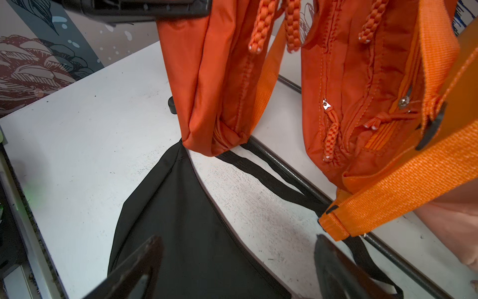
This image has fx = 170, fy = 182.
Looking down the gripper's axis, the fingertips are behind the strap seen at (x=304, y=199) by 0.14 meters.
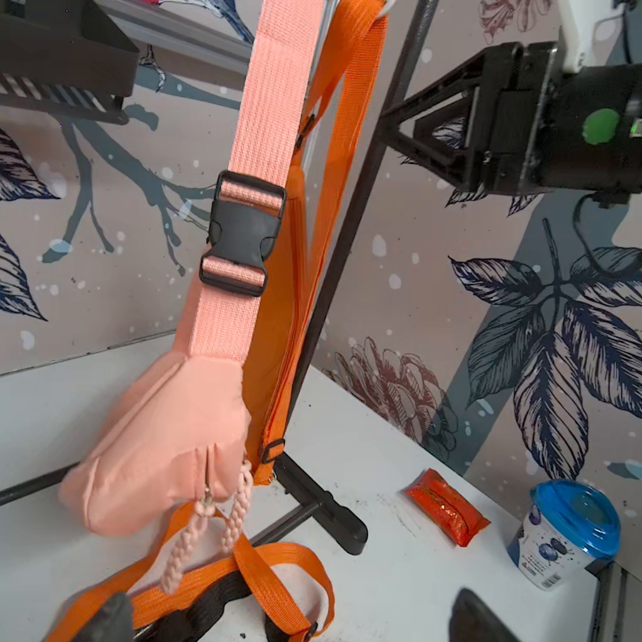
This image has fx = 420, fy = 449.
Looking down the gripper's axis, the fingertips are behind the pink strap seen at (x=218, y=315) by 0.17 meters.
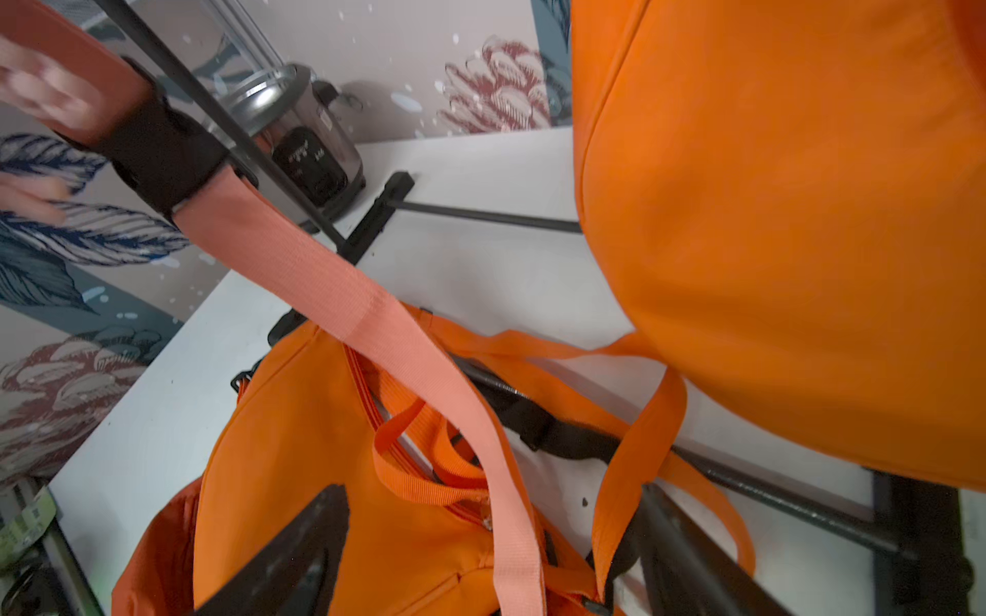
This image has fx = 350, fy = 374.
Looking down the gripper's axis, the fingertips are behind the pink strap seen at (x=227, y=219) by 0.11 meters.
